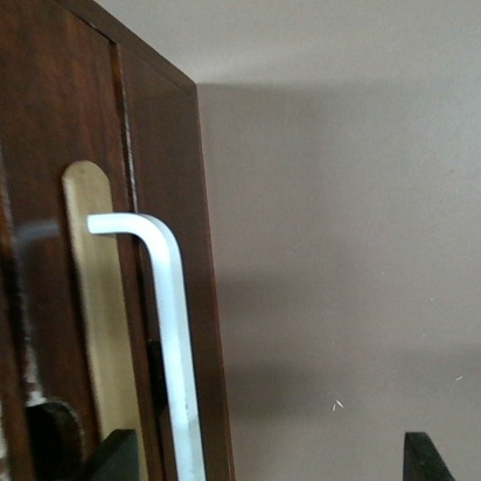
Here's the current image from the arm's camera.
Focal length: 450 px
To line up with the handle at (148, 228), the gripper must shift left.
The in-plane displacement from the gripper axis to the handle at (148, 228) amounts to 4.6 centimetres to the left and 8.3 centimetres up.
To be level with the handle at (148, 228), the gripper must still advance 1.3 centimetres.
